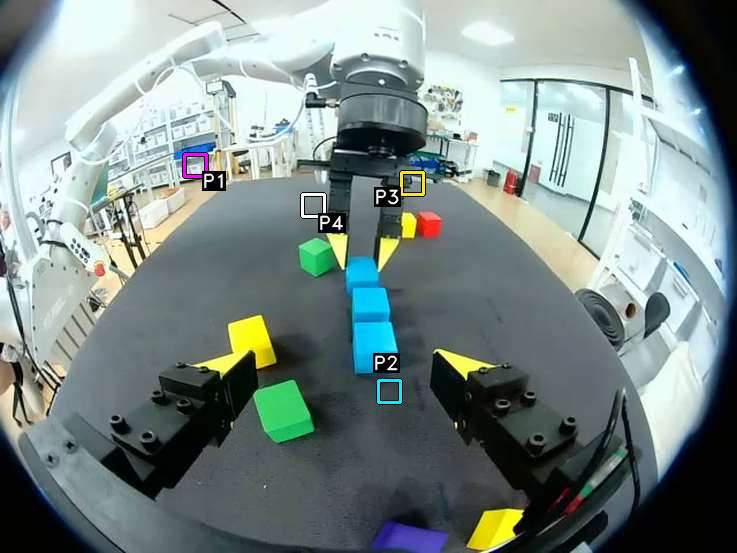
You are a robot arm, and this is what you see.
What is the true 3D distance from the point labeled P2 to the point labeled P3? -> approx 58 cm
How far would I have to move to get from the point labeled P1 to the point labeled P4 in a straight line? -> Roughly 460 cm.
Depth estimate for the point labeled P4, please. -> It's about 46 cm away.
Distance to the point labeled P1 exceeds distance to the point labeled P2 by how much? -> That's about 340 cm.
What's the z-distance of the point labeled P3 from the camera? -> 62 cm from the camera.
